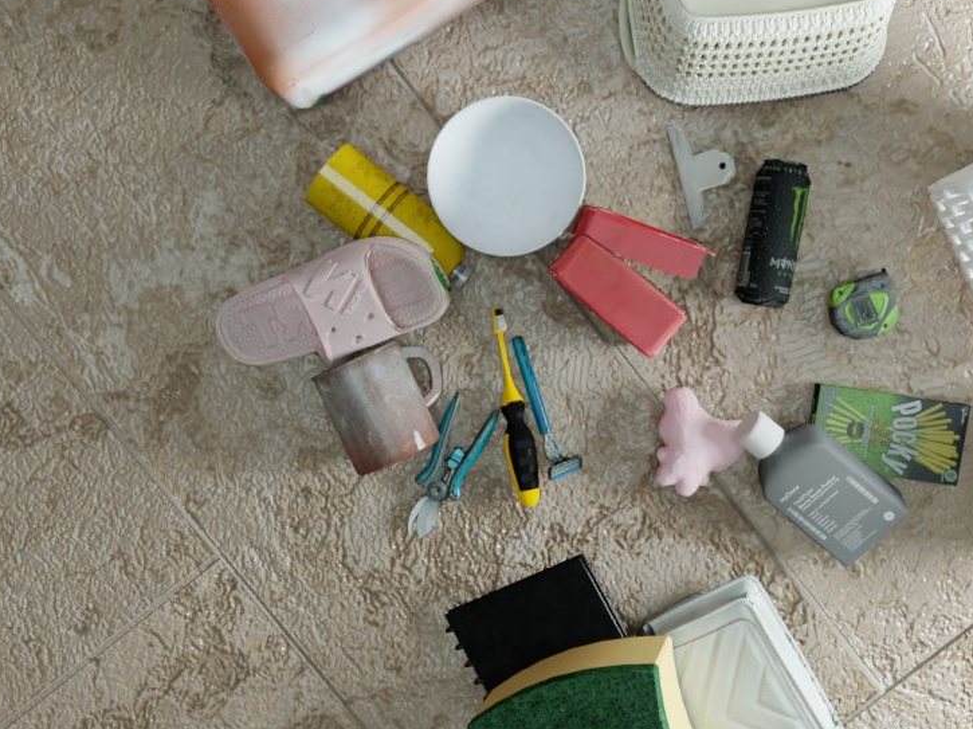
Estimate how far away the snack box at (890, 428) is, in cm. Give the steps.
Endpoints: (810, 421), (964, 444)
Actual size ≈ 15.2 cm
Size in pixels = √((964 - 810)² + (444 - 421)²) = 156 px
Focal length ≈ 1230 px
Depth = focal length × actual size / size in pixels = 1230 × 15.2 / 156 = 119.8 cm
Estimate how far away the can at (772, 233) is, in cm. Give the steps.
Endpoints: (786, 160), (760, 306)
Actual size ≈ 14.1 cm
Size in pixels = √((786 - 760)² + (306 - 160)²) = 148 px
Depth = focal length × actual size / size in pixels = 1230 × 14.1 / 148 = 117.2 cm
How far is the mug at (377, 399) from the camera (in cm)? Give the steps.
Endpoints: (332, 425), (442, 376)
Actual size ≈ 11.4 cm
Size in pixels = √((442 - 332)² + (425 - 376)²) = 120 px
Depth = focal length × actual size / size in pixels = 1230 × 11.4 / 120 = 116.8 cm
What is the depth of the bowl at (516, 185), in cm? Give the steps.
Endpoints: (506, 95), (506, 256)
Actual size ≈ 15.2 cm
Size in pixels = 256 - 95 = 161 px
Depth = focal length × actual size / size in pixels = 1230 × 15.2 / 161 = 116.1 cm
